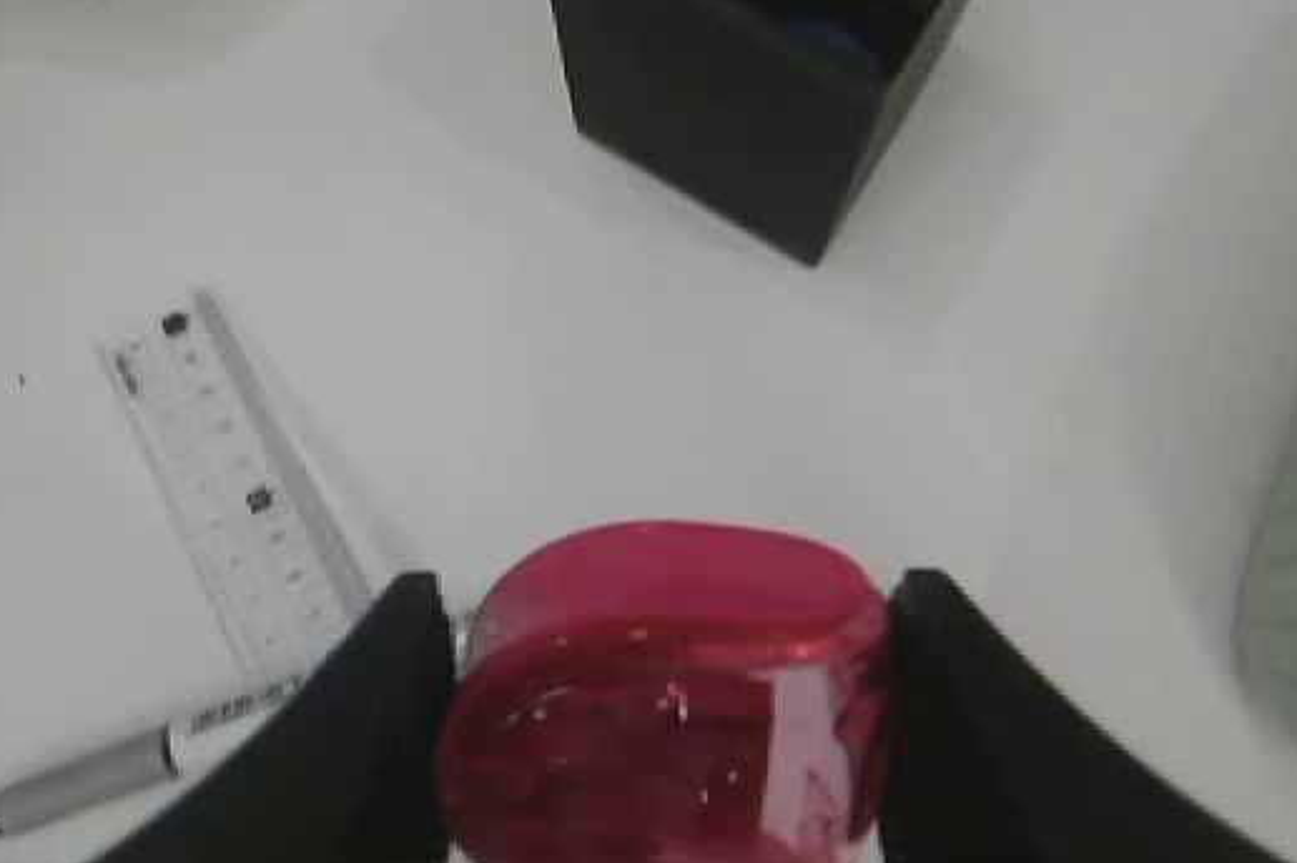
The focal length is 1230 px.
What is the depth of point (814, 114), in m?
0.22
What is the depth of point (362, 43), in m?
0.32
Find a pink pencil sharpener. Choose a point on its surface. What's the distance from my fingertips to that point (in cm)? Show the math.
Where the fingertips would meet: pixel (660, 604), depth ≈ 12.1 cm
Pink pencil sharpener: pixel (671, 726), depth ≈ 10.0 cm
Ahead = object depth - fingertip depth = 10.0 - 12.1 = -2.1 cm
Right of the fingertips ≈ 0.1 cm
Down from the fingertips ≈ 0.6 cm
Distance = √(ahead² + right² + down²) = √((-2.1)² + 0.1² + 0.6²) = 2.2 cm
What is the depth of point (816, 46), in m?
0.20
